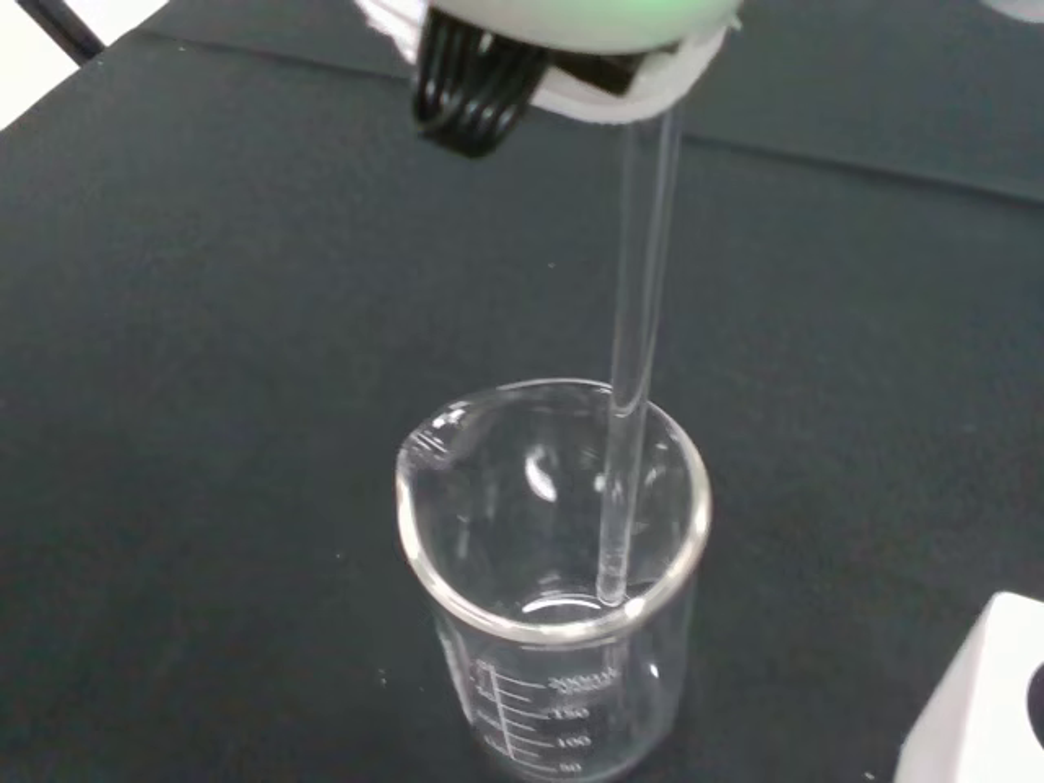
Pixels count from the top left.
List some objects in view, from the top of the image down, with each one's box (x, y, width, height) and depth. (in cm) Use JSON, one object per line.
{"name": "clear glass beaker", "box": [396, 380, 315, 401], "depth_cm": 25.2}
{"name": "white plastic object", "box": [896, 592, 148, 191], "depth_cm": 19.3}

